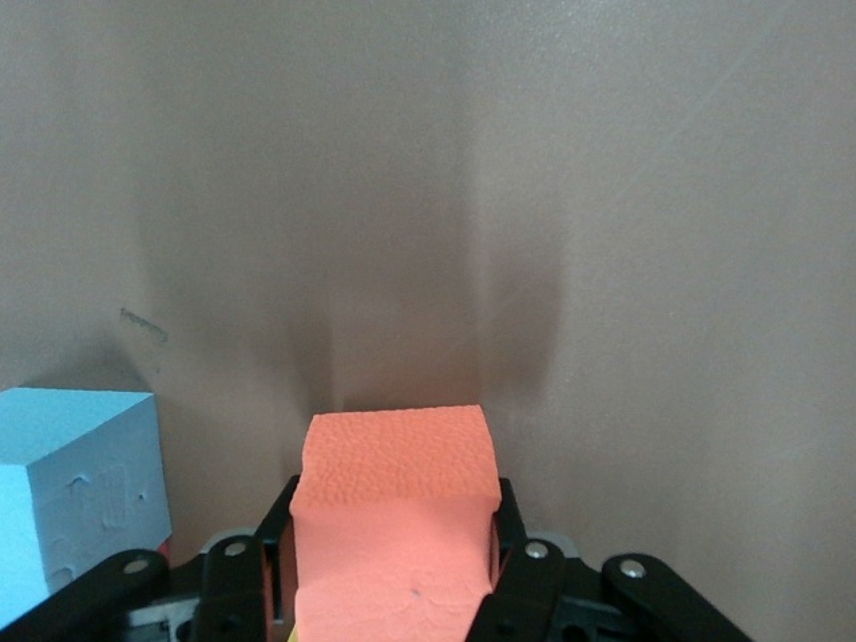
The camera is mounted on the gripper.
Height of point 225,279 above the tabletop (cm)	0.0
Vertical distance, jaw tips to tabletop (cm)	3.2
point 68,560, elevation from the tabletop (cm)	4.9
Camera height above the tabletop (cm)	17.7
